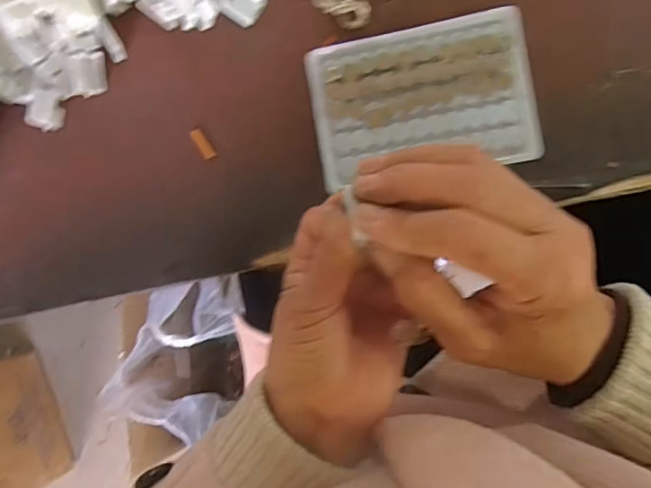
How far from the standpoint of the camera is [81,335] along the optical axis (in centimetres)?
120.2

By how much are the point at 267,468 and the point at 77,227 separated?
8.91 inches

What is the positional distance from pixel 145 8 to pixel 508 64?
0.240 m

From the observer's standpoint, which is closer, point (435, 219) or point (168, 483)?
point (435, 219)

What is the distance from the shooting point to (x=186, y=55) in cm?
36.1

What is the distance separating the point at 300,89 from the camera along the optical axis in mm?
361

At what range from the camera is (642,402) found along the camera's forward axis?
24.2 centimetres

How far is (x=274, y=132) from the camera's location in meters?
0.362

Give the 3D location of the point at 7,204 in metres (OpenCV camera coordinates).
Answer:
(-0.228, -0.028, 0.388)

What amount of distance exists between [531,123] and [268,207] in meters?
0.174

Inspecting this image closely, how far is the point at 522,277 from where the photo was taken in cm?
20.4

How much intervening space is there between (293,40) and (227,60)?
46 millimetres

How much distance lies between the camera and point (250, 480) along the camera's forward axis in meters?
0.271

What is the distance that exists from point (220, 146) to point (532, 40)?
208 mm

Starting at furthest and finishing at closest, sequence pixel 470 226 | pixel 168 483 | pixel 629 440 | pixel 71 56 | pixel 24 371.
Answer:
pixel 24 371 > pixel 71 56 > pixel 168 483 > pixel 629 440 > pixel 470 226

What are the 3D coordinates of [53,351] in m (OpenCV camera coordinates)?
(-0.606, 0.238, 1.214)

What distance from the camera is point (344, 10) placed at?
33.7 cm

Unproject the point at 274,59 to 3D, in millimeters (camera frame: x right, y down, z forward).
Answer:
(-34, -125, 359)

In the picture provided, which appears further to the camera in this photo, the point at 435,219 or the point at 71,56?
the point at 71,56

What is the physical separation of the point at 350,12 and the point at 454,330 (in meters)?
0.218

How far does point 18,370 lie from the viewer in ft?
3.531

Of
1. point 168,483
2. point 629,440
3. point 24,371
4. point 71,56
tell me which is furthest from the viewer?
point 24,371

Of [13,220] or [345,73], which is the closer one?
[345,73]
